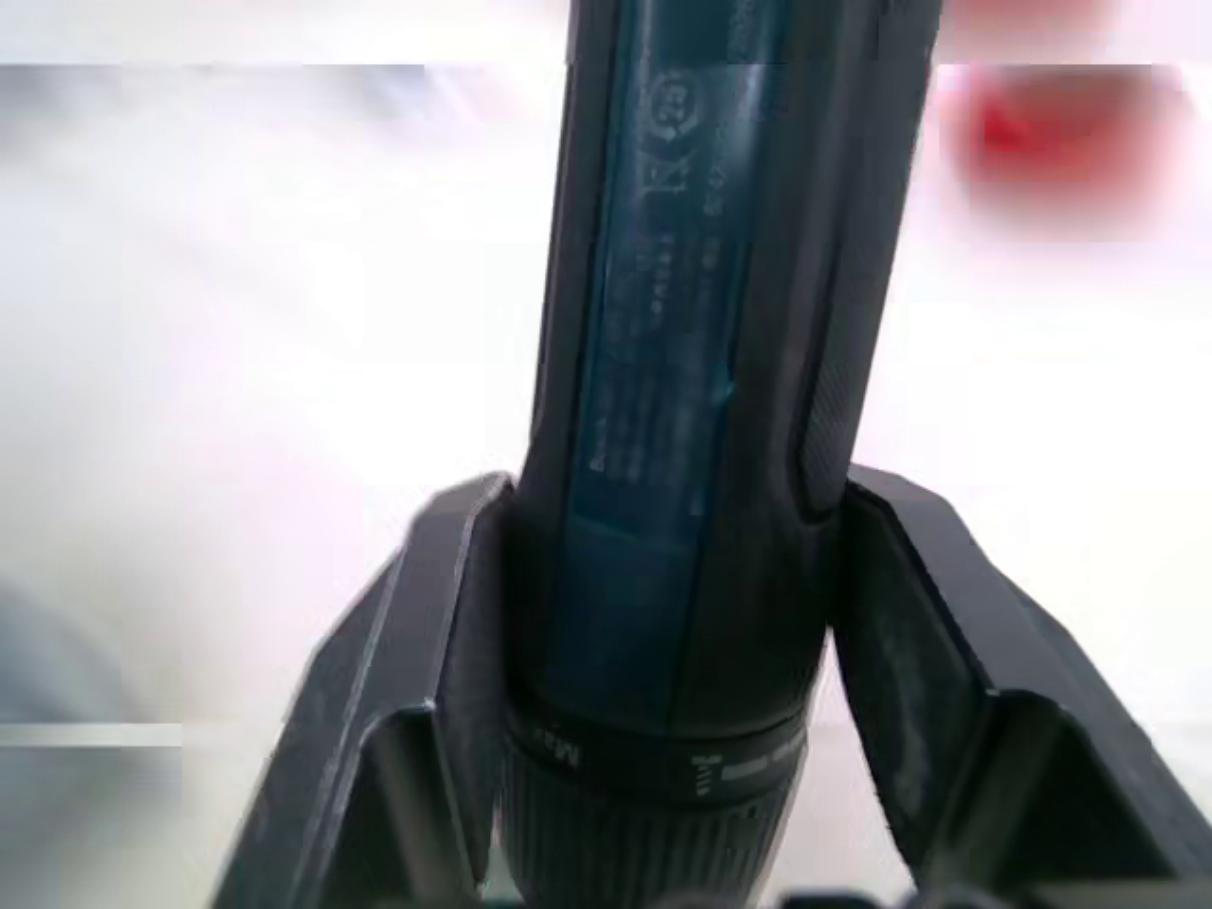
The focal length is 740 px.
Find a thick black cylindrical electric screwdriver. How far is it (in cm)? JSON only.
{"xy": [739, 142], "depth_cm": 6.3}
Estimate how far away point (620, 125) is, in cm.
6.6
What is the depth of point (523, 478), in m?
0.081
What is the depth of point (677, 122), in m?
0.064
